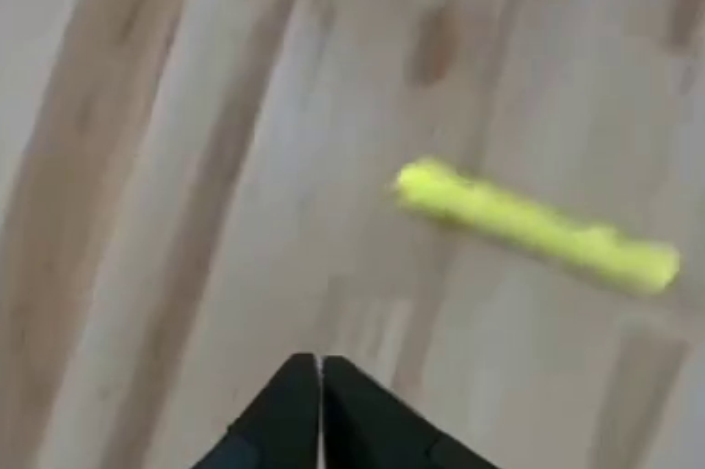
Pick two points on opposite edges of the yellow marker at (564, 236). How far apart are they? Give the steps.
True span ≈ 12.4 cm
Edges: (400, 175), (675, 277)
Apparent span = √((675 − 400)² + (277 − 175)²) = 293 px
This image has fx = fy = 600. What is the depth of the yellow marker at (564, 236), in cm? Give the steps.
Distance from the camera = focal length × true span ÷ apparent span = 600 × 12.4 ÷ 293 = 25.4 cm
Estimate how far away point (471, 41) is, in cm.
26.1
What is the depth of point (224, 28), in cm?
25.4
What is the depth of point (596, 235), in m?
0.25
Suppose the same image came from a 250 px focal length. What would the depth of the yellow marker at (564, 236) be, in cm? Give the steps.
Distance from the camera = focal length × true span ÷ apparent span = 250 × 12.4 ÷ 293 = 10.6 cm
